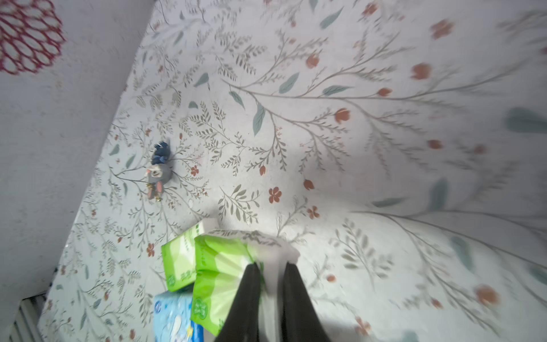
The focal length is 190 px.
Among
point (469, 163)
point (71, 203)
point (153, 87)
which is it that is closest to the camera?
point (469, 163)

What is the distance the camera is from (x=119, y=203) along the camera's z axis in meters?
0.331

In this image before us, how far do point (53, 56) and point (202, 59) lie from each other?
321 mm

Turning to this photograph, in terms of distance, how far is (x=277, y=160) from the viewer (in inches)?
8.61

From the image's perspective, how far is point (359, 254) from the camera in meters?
0.168

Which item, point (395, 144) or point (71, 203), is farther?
point (71, 203)

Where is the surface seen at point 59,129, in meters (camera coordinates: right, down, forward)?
(-0.444, -0.074, 0.400)

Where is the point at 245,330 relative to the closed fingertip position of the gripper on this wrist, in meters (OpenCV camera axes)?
(-0.009, -0.003, -0.036)

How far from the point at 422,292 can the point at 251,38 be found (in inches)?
12.66

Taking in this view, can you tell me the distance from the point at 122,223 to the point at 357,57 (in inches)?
15.90

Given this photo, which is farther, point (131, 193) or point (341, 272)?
point (131, 193)

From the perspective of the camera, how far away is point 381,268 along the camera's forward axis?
16.0cm

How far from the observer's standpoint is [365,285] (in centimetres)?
16.2

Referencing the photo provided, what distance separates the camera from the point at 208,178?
0.257 m

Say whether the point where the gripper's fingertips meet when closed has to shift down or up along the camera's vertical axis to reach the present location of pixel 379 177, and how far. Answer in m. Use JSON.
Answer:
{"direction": "up", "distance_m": 0.042}

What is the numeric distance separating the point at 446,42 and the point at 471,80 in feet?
0.130

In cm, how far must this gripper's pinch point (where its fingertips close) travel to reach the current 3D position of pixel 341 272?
10.5

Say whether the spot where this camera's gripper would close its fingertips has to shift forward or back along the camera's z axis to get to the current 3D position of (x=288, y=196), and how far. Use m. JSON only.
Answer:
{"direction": "forward", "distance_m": 0.110}

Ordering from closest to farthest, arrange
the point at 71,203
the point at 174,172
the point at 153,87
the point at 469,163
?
the point at 469,163
the point at 174,172
the point at 153,87
the point at 71,203

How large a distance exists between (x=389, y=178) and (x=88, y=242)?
1.592 ft

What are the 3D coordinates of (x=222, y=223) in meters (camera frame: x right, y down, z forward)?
(-0.059, 0.063, 0.234)

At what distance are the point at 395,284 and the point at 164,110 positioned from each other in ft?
1.229

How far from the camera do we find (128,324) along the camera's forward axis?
10.61 inches

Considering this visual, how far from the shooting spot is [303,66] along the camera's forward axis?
0.227 metres

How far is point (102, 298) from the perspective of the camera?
30.3 cm

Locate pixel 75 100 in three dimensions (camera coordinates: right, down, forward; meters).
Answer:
(-0.419, -0.133, 0.408)
